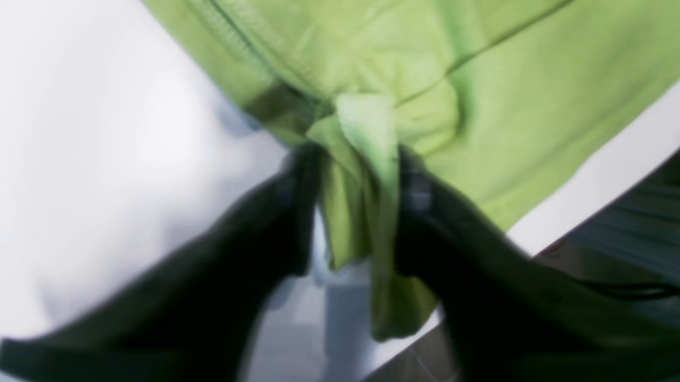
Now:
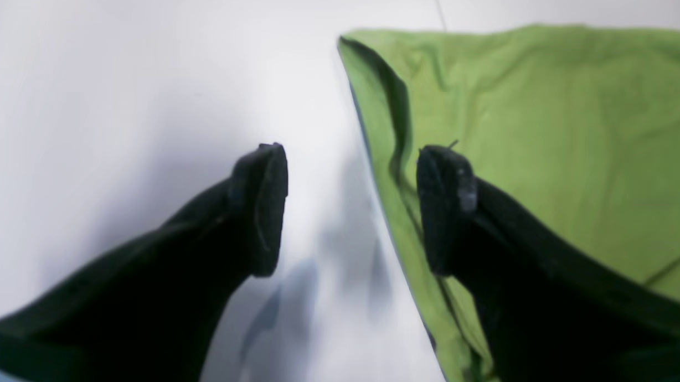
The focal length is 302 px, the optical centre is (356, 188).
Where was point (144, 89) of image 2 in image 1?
out of view
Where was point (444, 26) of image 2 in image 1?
out of view
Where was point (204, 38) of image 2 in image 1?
out of view
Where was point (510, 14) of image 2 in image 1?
out of view
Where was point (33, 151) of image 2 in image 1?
out of view
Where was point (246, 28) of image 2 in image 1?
out of view
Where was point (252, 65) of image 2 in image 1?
out of view
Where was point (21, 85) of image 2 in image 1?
out of view
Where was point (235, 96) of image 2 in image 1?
out of view
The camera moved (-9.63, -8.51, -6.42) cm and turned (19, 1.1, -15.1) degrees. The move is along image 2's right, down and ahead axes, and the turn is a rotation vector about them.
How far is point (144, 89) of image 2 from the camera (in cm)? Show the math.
Match in image 1: out of view, so can't triangulate
Depth ≈ 18.2 cm
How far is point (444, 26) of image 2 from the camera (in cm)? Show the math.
Match in image 1: out of view, so can't triangulate
Depth ≈ 22.5 cm
